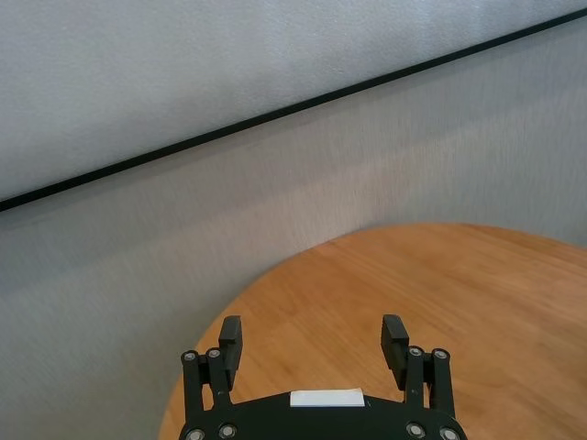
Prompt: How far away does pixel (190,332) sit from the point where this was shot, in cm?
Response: Estimated at 62.6 centimeters.

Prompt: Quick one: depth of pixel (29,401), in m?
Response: Roughly 0.584 meters from the viewpoint.

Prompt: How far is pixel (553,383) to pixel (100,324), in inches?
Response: Just about 23.4 inches.

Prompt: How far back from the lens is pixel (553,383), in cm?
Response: That's 34.5 centimeters.

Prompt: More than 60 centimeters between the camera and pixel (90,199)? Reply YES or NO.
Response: NO

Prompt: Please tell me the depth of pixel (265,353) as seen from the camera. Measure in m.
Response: It's about 0.459 meters away.

